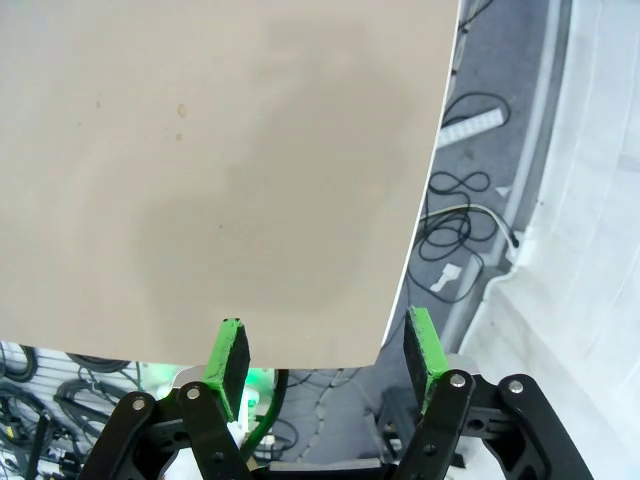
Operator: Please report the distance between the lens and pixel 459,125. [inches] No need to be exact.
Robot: Approximately 50 in.
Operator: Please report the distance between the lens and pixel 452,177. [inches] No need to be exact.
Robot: Approximately 54 in.
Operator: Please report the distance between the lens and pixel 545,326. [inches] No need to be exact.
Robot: Approximately 48 in.
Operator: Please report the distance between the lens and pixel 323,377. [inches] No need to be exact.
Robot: Approximately 66 in.
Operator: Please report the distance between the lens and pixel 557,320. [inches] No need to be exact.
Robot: Approximately 46 in.
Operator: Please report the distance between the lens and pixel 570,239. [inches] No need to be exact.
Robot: Approximately 45 in.
